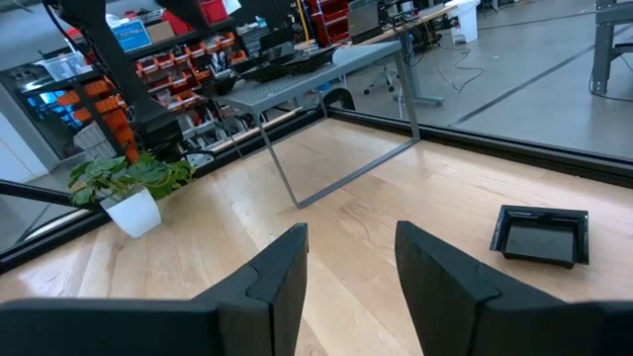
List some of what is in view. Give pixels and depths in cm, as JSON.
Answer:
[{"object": "single square black plate", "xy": [539, 235], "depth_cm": 26.6}]

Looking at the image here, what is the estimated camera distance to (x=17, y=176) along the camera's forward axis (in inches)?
140.23

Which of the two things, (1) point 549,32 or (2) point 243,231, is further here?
(1) point 549,32

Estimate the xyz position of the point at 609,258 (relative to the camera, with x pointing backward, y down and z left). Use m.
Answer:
(-0.235, 0.059, -0.217)

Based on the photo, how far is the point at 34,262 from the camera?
1.889 ft

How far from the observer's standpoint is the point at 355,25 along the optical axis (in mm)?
2404

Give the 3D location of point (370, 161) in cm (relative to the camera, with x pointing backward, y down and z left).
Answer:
(-49.1, -2.8, -8.1)

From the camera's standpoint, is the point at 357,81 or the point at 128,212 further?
the point at 357,81

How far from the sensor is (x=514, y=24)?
4102 millimetres

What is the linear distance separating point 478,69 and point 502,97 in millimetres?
903

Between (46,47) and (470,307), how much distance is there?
503.8 cm

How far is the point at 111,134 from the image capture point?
2.234 meters

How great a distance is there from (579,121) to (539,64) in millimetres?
1223

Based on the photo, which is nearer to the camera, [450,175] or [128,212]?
[450,175]

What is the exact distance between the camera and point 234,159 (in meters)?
0.709

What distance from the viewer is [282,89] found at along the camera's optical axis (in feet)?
1.324

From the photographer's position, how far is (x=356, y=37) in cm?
236.0

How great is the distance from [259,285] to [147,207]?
52.8 cm
